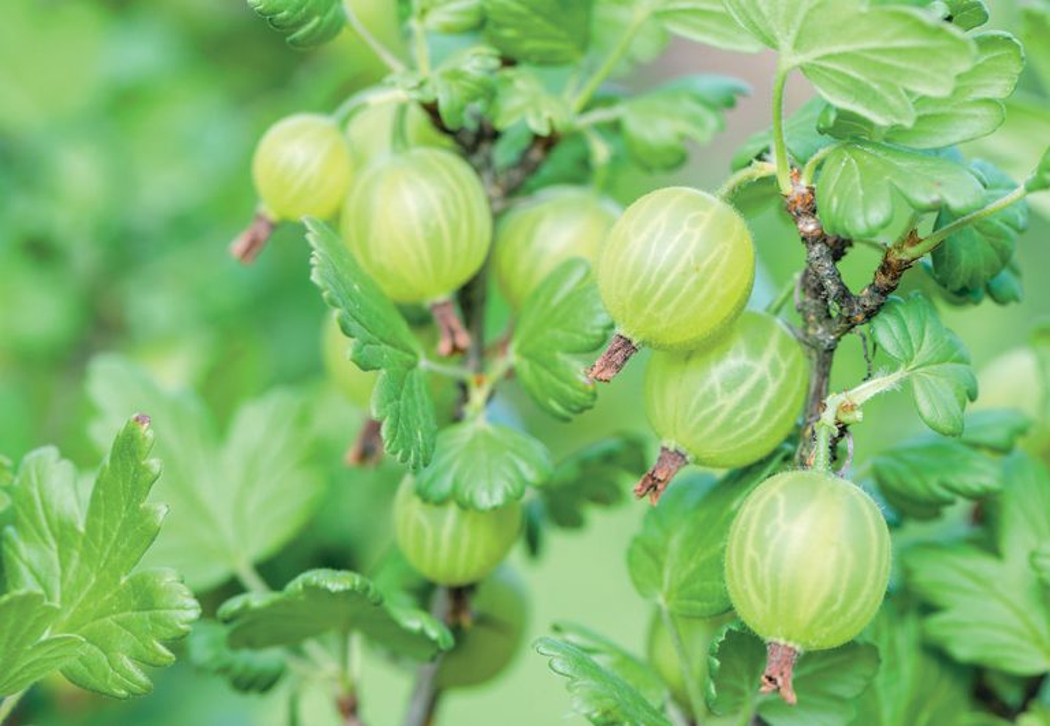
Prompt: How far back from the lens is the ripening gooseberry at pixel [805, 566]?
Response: roughly 20.7 centimeters

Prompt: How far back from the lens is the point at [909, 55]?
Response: roughly 20.3 centimeters

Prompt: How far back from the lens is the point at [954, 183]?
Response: roughly 20.9 centimeters

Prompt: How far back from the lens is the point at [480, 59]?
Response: roughly 24.5 centimeters

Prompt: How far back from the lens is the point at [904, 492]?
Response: roughly 25.1 centimeters

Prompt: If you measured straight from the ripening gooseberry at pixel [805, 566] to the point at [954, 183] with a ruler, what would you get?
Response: roughly 4.6 centimeters

